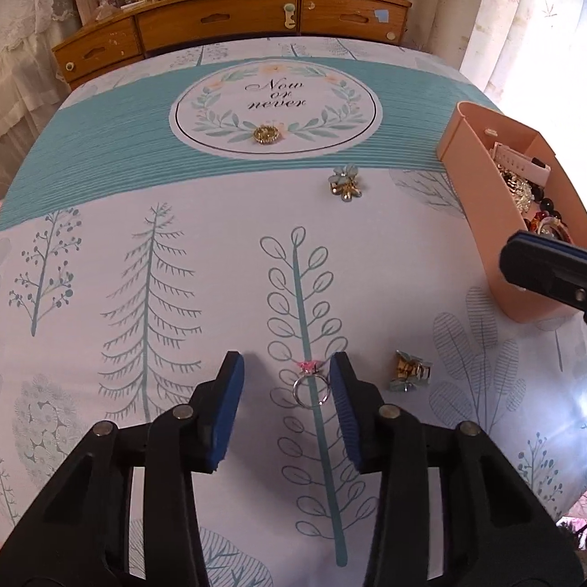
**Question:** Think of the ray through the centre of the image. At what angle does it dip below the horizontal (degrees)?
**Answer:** 69°

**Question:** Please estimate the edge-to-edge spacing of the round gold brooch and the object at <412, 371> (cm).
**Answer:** 16.0 cm

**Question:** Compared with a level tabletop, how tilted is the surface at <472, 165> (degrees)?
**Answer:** 89°

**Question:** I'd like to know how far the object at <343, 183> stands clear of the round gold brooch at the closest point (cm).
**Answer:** 5.2 cm

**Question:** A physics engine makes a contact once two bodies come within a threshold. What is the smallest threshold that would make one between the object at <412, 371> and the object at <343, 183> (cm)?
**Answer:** 9.4 cm

